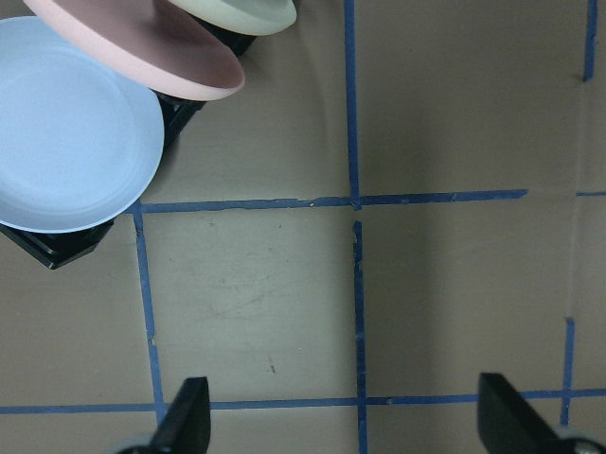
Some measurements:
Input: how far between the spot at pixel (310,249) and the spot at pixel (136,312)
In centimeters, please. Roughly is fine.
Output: 21
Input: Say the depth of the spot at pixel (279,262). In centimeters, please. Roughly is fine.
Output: 49
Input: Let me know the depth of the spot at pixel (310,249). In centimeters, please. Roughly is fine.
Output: 49
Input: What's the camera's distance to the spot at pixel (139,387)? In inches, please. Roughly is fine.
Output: 20
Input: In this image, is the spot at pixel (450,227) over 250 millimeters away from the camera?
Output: Yes.
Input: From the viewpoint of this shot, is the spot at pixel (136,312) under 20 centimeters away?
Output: No.
